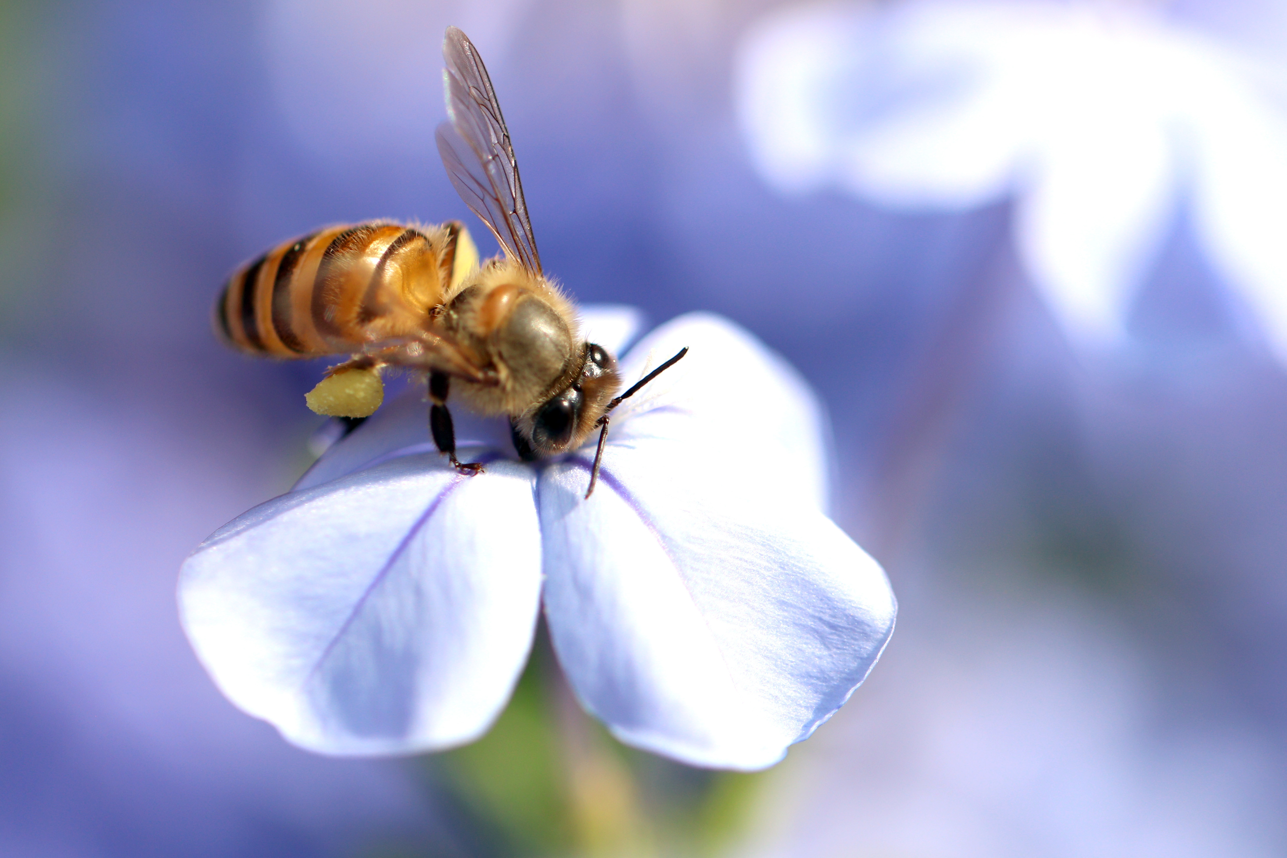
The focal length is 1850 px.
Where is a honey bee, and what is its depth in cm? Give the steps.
Location: (439, 301)
Opposite edges: (285, 243), (632, 394)
Size in pixels = √((632 − 285)² + (394 − 243)²) = 378 px
Physical size ≈ 1.2 cm
Distance = focal length × physical size ÷ size in pixels = 1850 × 1.2 ÷ 378 = 5.9 cm
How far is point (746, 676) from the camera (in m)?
0.05
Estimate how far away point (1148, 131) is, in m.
0.07
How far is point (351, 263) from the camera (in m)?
0.06
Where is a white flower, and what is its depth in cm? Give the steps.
Location: (612, 574)
Opposite edges: (184, 620), (848, 538)
Size in pixels = √((848 − 184)² + (620 − 538)²) = 669 px
Physical size ≈ 1.9 cm
Distance = focal length × physical size ÷ size in pixels = 1850 × 1.9 ÷ 669 = 5.3 cm
